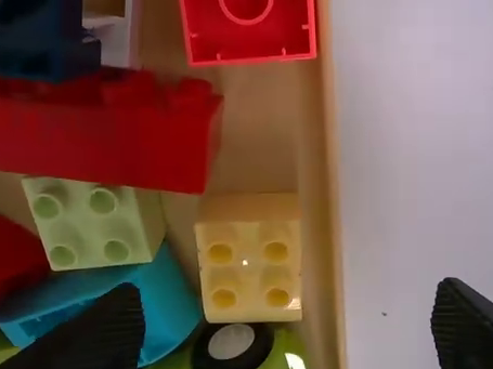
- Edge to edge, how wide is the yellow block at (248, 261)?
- I'd put it at 3.1cm.
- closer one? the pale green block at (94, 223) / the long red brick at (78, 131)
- The long red brick is in front.
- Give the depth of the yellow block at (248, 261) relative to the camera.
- The depth is 13.0cm.
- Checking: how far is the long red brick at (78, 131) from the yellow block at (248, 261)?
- About 6.1cm apart.
